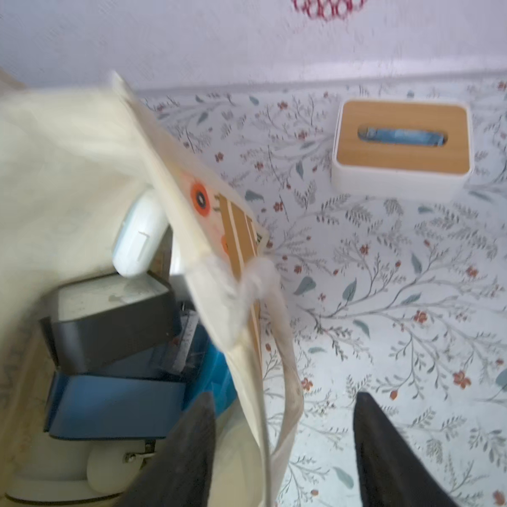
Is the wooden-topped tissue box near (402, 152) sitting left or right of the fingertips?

right

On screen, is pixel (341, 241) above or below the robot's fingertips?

above

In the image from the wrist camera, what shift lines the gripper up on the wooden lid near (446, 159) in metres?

0.209 m right / 0.020 m up

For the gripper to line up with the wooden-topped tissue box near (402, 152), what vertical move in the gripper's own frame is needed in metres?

0.025 m up

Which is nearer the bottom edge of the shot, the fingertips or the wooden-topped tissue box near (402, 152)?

the fingertips

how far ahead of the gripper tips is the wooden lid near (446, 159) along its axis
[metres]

0.318 m

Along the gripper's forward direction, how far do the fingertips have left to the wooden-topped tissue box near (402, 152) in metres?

0.334 m

